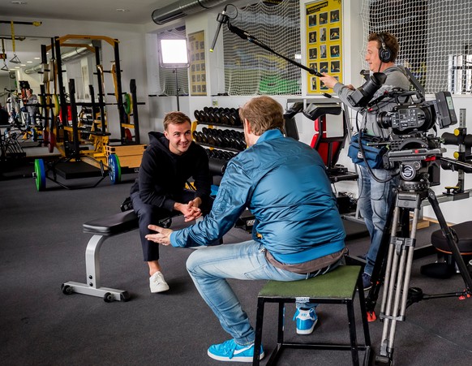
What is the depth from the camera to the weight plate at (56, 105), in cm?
772.3
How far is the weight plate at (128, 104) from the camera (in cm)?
794.3
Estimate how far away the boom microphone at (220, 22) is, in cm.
304.5
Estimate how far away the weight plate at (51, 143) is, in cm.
792.6
